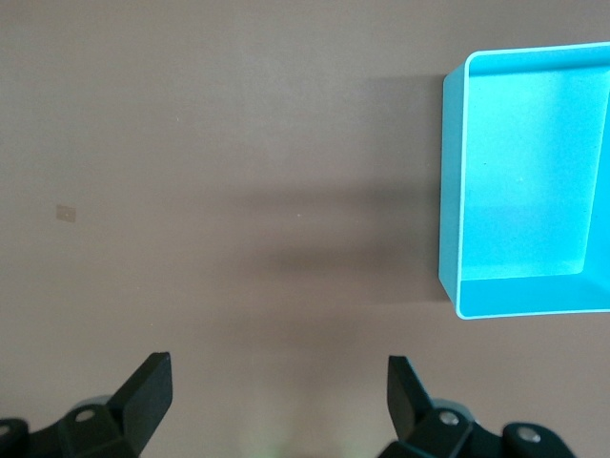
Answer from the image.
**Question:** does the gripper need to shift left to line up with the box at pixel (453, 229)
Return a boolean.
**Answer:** false

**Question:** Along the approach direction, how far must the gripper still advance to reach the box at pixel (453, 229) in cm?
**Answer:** 31.5

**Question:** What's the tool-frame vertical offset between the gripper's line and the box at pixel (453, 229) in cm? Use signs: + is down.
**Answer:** -2.5

